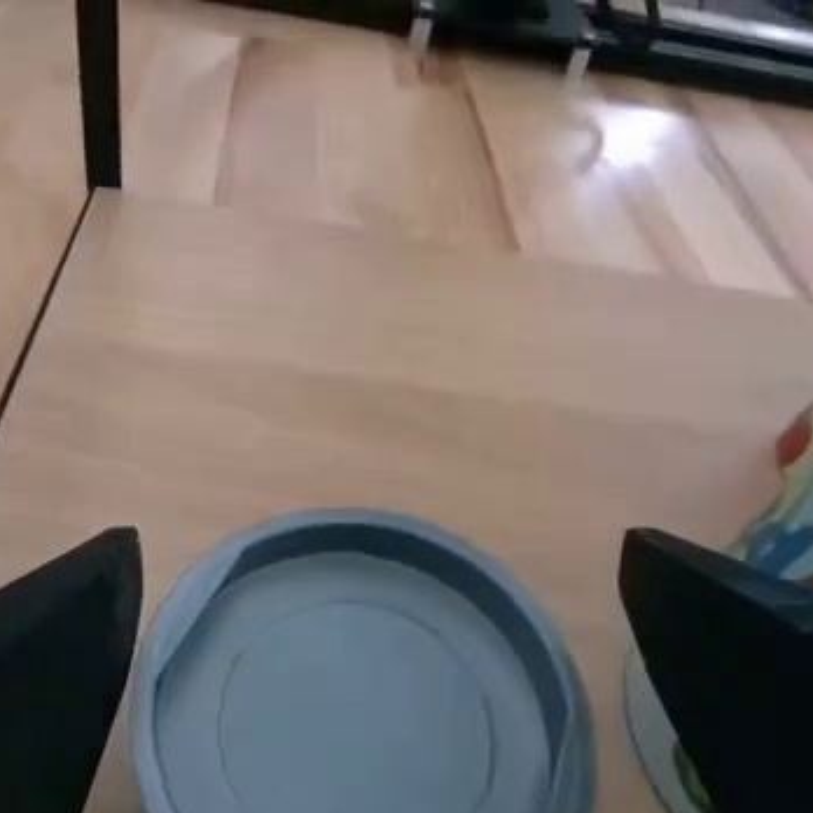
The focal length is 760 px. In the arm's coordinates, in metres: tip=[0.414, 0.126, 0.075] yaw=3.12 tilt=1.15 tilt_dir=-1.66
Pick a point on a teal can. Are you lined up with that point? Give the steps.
Teal can: pixel (351, 655)
Where the gripper would land if it went straight down: (378, 603)
Offset right in the picture: about -0.005 m
Offset up in the picture: about -0.009 m
Picture right, in the arm's axes = (cos(yaw), sin(yaw)) = (cos(3.12), sin(3.12)) = (-1.000, 0.022)
Picture up, in the arm's axes = (-sin(yaw), cos(yaw)) = (-0.022, -1.000)
Move = offset right * picture right + offset up * picture up = -0.005 * (-1.000, 0.022) + (-0.009) * (-0.022, -1.000) = (0.005, 0.009) m
Target = tip + move = (0.414, 0.126) + (0.005, 0.009) = (0.419, 0.135) m
Distance to move = sqrt(0.005^2 + 0.009^2) = 0.010 m
Lined up (within 0.02 m)? 0.010 < 0.02, so yes
